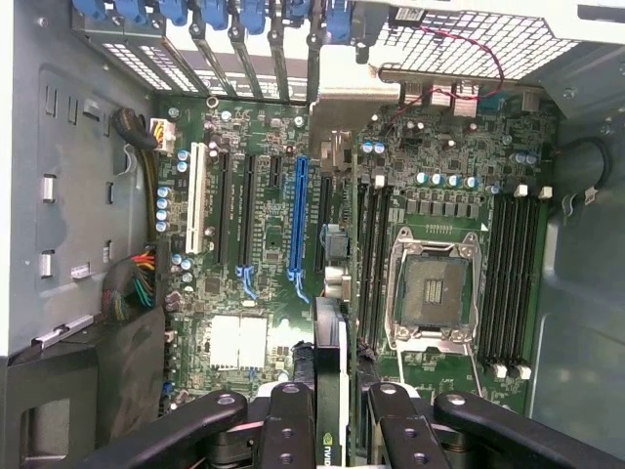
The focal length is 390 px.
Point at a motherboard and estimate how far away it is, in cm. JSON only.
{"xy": [257, 215], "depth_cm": 31.3}
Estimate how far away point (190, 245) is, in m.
0.300
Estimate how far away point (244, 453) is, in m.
0.093
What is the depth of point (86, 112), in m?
0.218
